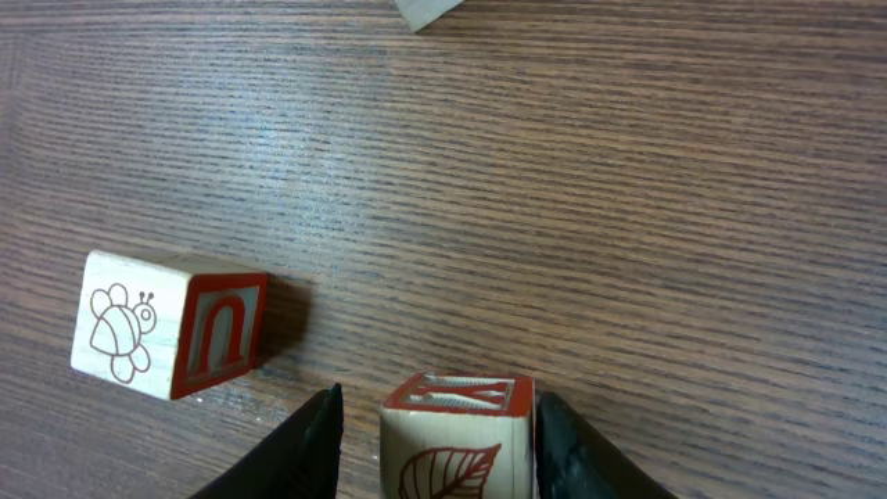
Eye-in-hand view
On the horizontal axis of the image, the gripper is positioned relative to the bee cube at column 171, row 344 on the right.
If the robot picked up the bee cube at column 171, row 344, it would carry it to the leaf cube at column 458, row 437 by moving it to the right in the frame.
For the bee cube at column 171, row 344 versus the leaf cube at column 458, row 437 in the camera frame, the vertical direction is up.
